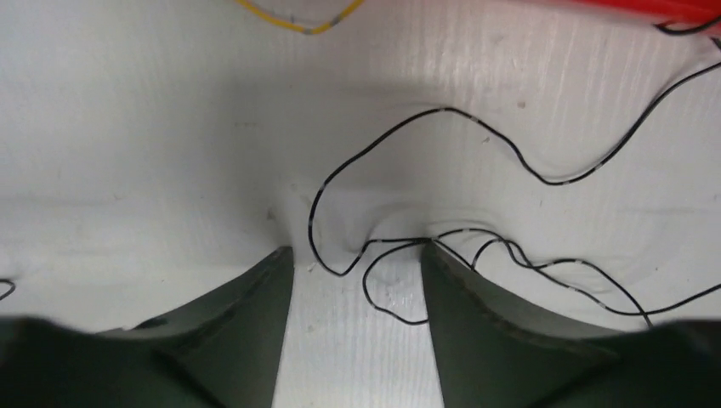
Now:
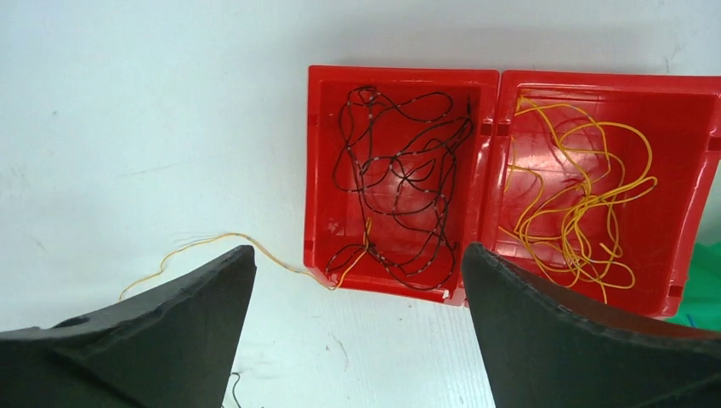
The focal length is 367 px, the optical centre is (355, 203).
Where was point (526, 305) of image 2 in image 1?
on the gripper
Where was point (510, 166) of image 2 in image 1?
out of view
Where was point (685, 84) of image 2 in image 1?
out of view
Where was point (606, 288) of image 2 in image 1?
out of view
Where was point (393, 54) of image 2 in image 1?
out of view
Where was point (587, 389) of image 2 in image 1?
on the gripper
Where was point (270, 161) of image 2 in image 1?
out of view
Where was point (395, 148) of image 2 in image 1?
out of view
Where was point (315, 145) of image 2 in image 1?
out of view
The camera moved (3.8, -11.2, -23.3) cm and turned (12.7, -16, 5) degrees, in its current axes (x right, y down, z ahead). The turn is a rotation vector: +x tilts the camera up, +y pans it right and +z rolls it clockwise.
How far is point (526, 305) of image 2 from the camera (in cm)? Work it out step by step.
Match in image 1: it moves with the camera, so can't triangulate
Estimated depth: about 9.1 cm
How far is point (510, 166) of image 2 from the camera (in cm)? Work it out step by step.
Match in image 1: out of view, so can't triangulate
Estimated depth: about 28.9 cm
